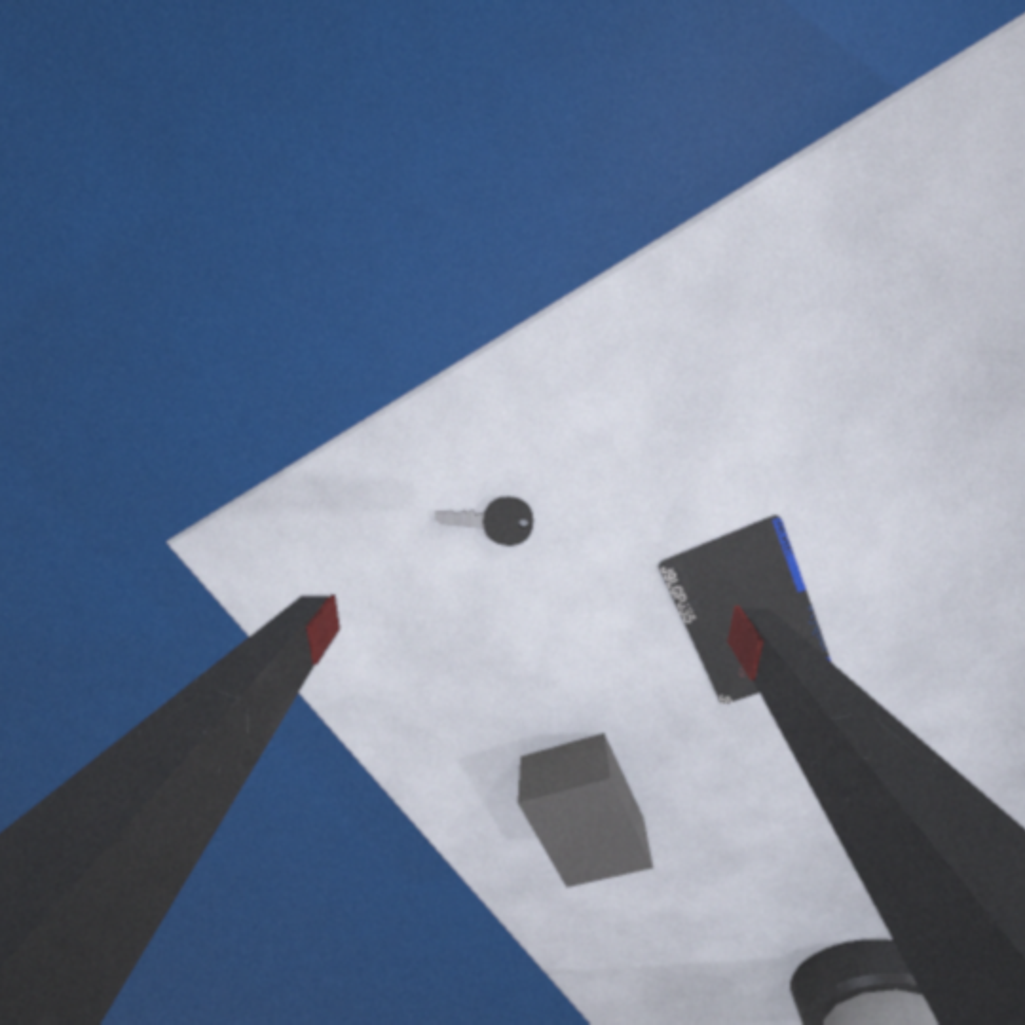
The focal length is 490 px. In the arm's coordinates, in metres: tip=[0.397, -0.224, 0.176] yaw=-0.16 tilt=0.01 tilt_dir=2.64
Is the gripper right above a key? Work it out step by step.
Key: at (496, 521)
Spot straight below the gripper: (538, 503)
Offset right in the picture ≈ -0.017 m
Offset up in the picture ≈ -0.008 m
Picture right, in the arm's axes = (cos(yaw), sin(yaw)) = (cos(-0.16), sin(-0.16)) = (0.987, -0.159)
Picture up, in the arm's axes = (-sin(yaw), cos(yaw)) = (0.159, 0.987)
Move = offset right × picture right + offset up × picture up = -0.017 × (0.987, -0.159) + (-0.008) × (0.159, 0.987) = (-0.018, -0.005) m
Goal = tip + move = (0.397, -0.224) + (-0.018, -0.005) = (0.379, -0.229) m
Length of the move = √((-0.018)² + (-0.005)²) = 0.019 m
Lined up (within 0.02 m)? 0.019 < 0.02, so yes
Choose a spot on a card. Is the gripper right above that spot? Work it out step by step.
Card: at (743, 579)
Spot straight below the gripper: (538, 503)
Offset right in the picture ≈ 0.090 m
Offset up in the picture ≈ -0.033 m
Picture right, in the arm's axes = (cos(yaw), sin(yaw)) = (cos(-0.16), sin(-0.16)) = (0.987, -0.159)
Picture up, in the arm's axes = (-sin(yaw), cos(yaw)) = (0.159, 0.987)
Move = offset right × picture right + offset up × picture up = 0.090 × (0.987, -0.159) + (-0.033) × (0.159, 0.987) = (0.084, -0.047) m
Goal = tip + move = (0.397, -0.224) + (0.084, -0.047) = (0.481, -0.271) m
Length of the move = √(0.084² + (-0.047)²) = 0.096 m
Lined up (within 0.02 m)? 0.096 ≥ 0.02, so no
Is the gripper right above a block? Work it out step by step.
Block: at (583, 811)
Spot straight below the gripper: (538, 503)
Offset right in the picture ≈ 0.024 m
Offset up in the picture ≈ -0.145 m
Picture right, in the arm's axes = (cos(yaw), sin(yaw)) = (cos(-0.16), sin(-0.16)) = (0.987, -0.159)
Picture up, in the arm's axes = (-sin(yaw), cos(yaw)) = (0.159, 0.987)
Move = offset right × picture right + offset up × picture up = 0.024 × (0.987, -0.159) + (-0.145) × (0.159, 0.987) = (0.001, -0.147) m
Goal = tip + move = (0.397, -0.224) + (0.001, -0.147) = (0.398, -0.371) m
Length of the move = √(0.001² + (-0.147)²) = 0.147 m
Lined up (within 0.02 m)? 0.147 ≥ 0.02, so no
